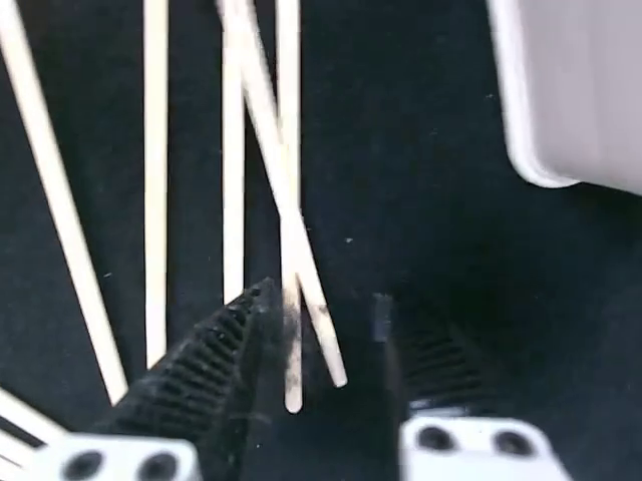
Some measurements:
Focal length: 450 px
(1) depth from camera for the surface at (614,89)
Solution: Around 0.103 m.
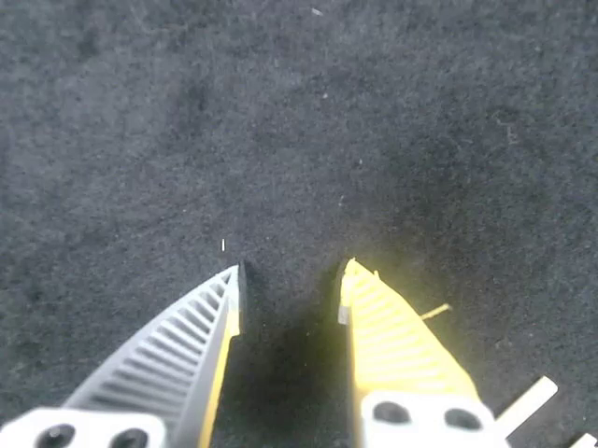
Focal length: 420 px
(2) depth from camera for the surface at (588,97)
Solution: Around 0.123 m.
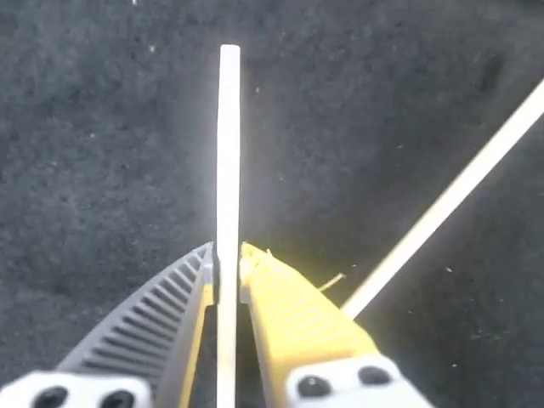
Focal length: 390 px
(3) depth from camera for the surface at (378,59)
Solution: Around 0.116 m.
